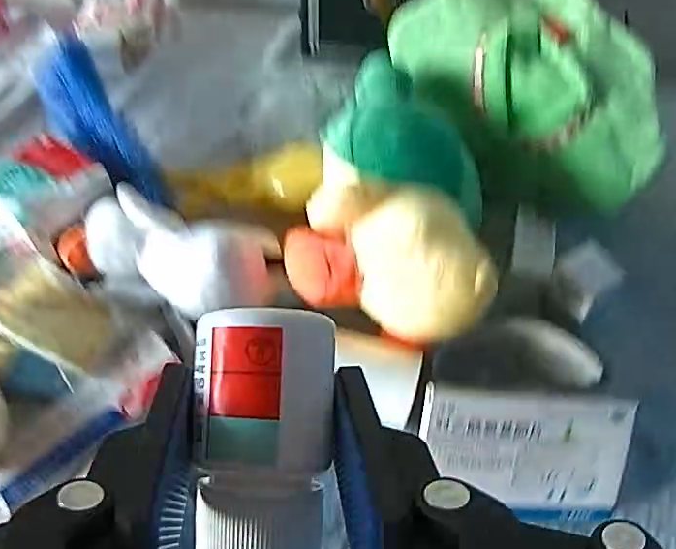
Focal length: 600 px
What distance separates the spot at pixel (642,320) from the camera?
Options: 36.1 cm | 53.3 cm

36.1 cm

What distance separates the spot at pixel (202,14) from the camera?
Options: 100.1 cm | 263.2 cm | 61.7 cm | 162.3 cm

61.7 cm

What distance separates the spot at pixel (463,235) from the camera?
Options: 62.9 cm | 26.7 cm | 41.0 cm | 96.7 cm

26.7 cm

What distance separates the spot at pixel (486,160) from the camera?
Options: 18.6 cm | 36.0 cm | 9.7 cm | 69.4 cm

36.0 cm

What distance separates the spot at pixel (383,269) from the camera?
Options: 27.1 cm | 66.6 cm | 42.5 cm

27.1 cm

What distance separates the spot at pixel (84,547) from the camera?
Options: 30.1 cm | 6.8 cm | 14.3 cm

6.8 cm

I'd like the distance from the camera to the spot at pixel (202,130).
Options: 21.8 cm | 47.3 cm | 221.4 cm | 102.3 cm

47.3 cm

